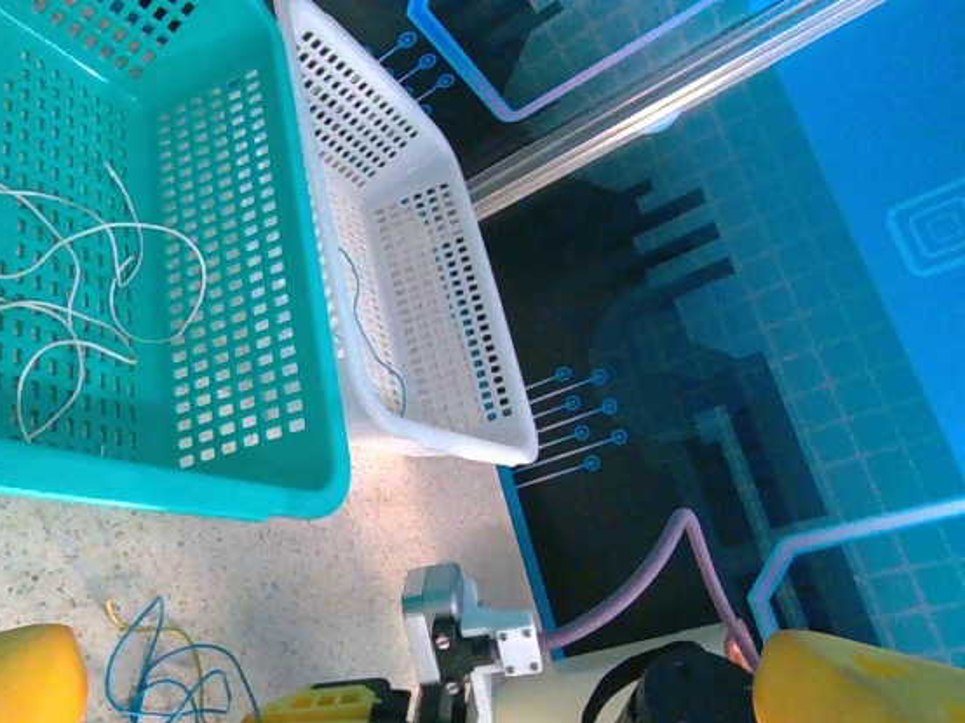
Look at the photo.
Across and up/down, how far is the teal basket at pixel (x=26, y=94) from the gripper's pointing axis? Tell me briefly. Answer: Move 0.223 m left and 0.063 m up.
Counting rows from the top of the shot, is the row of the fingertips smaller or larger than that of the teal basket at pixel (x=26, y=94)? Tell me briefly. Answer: The row number is larger for the fingertips.
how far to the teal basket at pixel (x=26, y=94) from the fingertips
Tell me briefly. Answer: 0.419 m away.
